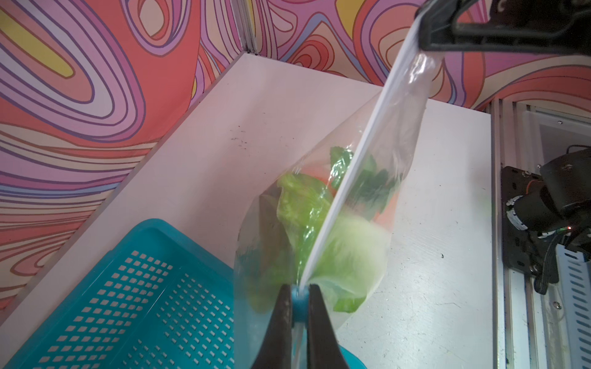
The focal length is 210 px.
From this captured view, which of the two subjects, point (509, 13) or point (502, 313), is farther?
point (502, 313)

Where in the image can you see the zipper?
[358, 159]

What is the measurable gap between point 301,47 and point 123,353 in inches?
30.07

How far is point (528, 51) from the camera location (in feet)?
0.344

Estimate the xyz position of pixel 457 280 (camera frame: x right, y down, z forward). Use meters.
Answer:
(0.261, 0.153, 0.337)

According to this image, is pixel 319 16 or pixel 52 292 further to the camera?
pixel 319 16

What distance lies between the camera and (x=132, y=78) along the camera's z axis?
43.7 cm

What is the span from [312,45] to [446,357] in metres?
0.721

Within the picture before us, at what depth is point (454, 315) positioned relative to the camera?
0.314 metres

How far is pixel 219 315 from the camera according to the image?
0.324 meters

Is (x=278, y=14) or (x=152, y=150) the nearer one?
(x=152, y=150)

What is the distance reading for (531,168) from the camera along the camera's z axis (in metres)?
0.422

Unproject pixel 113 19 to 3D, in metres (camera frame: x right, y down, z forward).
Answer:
(-0.340, -0.279, 0.381)

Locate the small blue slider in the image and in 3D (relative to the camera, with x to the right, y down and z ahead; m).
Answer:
[299,305], at (0.001, 0.046, 0.082)

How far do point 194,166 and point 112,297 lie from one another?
0.848 ft

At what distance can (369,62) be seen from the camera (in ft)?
1.933

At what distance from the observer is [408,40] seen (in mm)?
103

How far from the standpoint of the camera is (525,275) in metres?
0.337

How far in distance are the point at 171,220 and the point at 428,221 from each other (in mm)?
492
